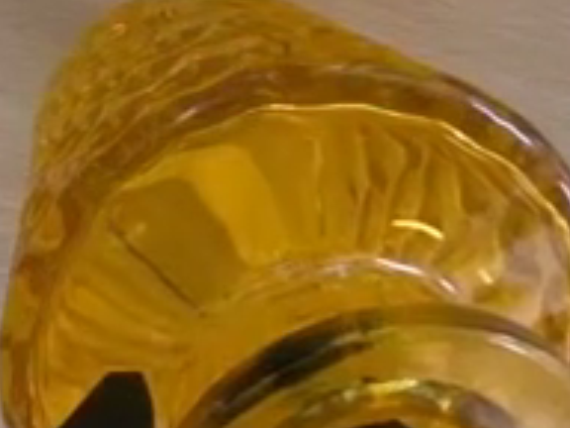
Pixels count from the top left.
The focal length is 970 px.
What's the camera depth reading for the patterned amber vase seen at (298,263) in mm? About 107 mm
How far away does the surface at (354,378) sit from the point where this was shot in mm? About 91 mm
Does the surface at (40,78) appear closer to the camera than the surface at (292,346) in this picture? No
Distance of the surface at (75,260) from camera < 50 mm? No
